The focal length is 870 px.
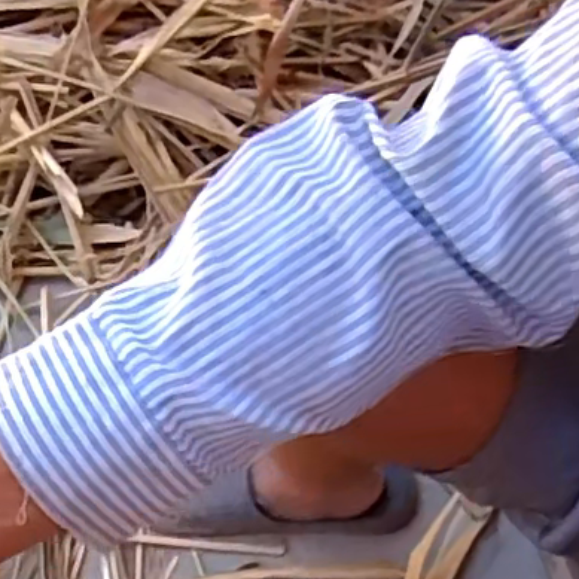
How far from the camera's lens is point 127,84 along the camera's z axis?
34.44 inches

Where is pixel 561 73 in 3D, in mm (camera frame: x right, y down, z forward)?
(91, -72, 294)

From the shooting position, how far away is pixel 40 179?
3.055ft

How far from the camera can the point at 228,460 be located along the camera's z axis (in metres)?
0.357

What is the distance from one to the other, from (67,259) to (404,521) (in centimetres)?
44.6

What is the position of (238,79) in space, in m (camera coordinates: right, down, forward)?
(-0.052, -0.213, 0.903)

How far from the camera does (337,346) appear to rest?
0.345 metres

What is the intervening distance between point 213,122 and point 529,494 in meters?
0.519

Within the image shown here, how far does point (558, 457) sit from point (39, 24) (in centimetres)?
71.7

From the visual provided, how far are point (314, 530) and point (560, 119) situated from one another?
0.597 meters

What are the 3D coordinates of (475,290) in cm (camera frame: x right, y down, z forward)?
(7.4, 0.1, 34.5)

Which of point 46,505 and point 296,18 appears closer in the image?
point 46,505

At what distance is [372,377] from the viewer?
35.8 cm

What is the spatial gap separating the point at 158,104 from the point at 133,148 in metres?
0.054

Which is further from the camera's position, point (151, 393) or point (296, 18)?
point (296, 18)

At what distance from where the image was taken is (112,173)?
0.931m

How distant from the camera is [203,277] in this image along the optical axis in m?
0.343

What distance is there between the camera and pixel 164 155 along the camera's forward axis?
874 millimetres

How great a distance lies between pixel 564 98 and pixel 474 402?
189 millimetres

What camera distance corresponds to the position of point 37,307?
0.932 metres
